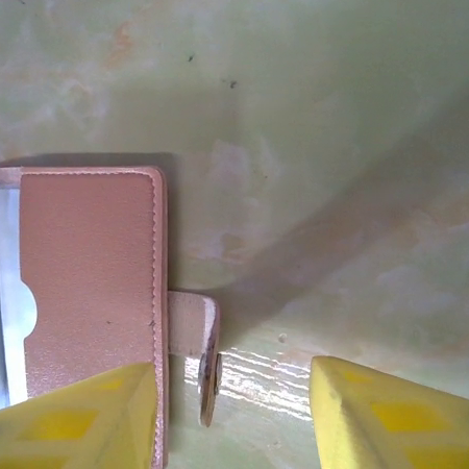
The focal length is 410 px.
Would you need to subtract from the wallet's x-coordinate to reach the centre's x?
no
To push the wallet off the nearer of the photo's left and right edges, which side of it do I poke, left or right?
right
